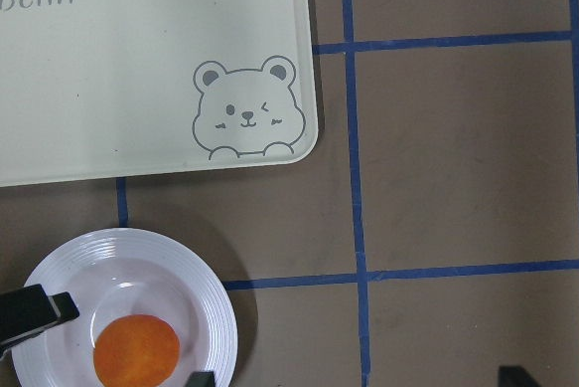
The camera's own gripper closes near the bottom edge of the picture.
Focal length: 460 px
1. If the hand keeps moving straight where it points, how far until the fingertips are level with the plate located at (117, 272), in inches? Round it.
12 in
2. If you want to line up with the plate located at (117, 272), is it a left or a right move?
left
